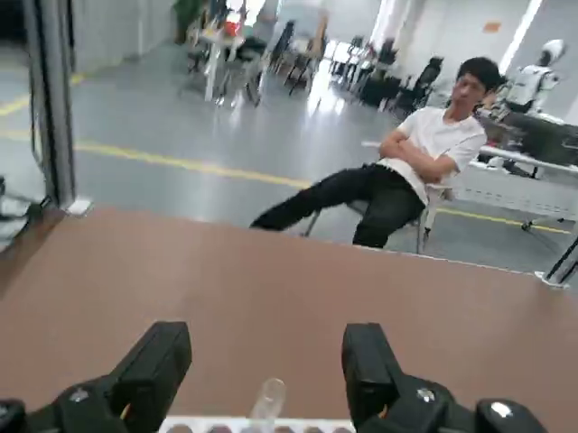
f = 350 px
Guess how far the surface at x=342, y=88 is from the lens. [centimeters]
658.6 cm or so.
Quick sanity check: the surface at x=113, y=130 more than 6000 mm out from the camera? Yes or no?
no
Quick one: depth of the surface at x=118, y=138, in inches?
It's about 112.6 in away.
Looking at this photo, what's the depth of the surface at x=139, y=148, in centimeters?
Close to 279.7 cm.
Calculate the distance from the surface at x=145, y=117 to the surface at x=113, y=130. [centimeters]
Around 50.6 cm, point to point.
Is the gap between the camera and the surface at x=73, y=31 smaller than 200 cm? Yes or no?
no
